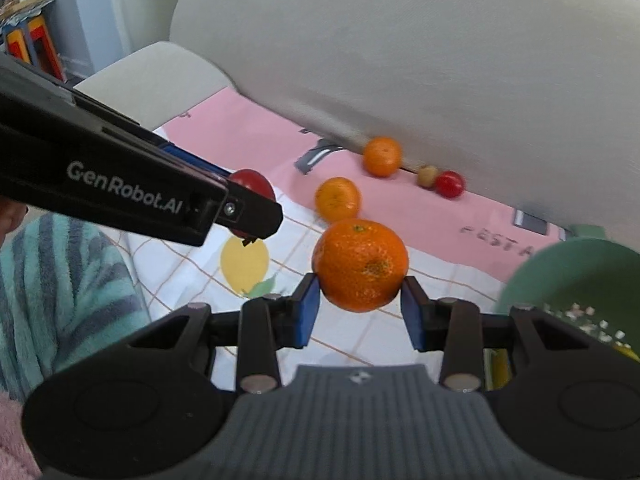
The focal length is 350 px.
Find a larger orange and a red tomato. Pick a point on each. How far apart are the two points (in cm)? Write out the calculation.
Larger orange: at (360, 260), depth ~ 13.1 cm
Red tomato: at (450, 185), depth ~ 37.7 cm
Difference in the image plane ~ 10.3 cm
Depth difference = 37.7 - 13.1 = 24.6 cm
Total distance = sqrt(difference in the image plane**2 + depth difference**2) = sqrt(10.3**2 + 24.6**2) = 26.7 cm
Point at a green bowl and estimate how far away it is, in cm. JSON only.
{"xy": [602, 275], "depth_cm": 24.3}
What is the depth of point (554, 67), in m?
0.304
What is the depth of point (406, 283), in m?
0.130
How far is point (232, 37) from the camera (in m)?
0.471
